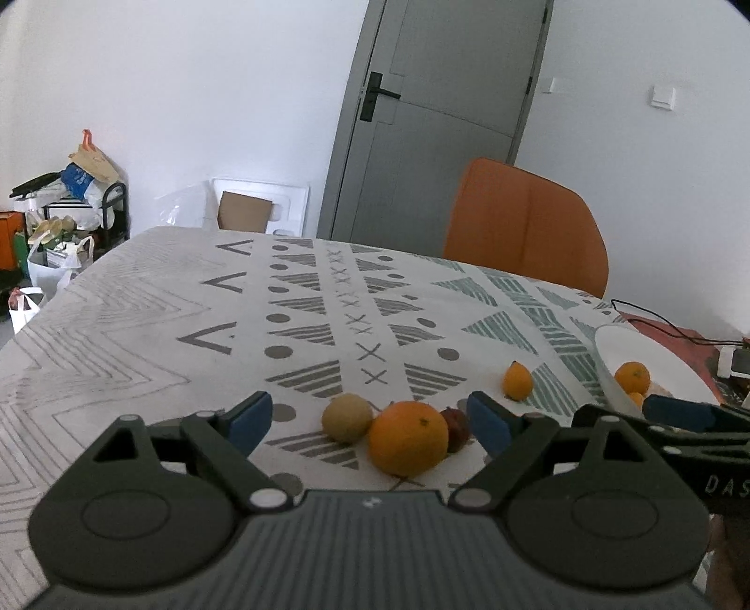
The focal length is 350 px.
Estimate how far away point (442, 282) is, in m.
0.396
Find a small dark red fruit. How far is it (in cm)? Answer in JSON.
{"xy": [456, 430], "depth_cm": 18.9}
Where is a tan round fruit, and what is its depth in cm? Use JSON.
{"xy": [347, 418], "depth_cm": 17.8}
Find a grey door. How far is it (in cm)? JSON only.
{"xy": [436, 122], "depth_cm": 142.7}
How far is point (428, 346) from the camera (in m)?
0.267
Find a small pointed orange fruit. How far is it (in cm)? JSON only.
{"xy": [517, 381], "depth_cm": 24.2}
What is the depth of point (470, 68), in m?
1.294
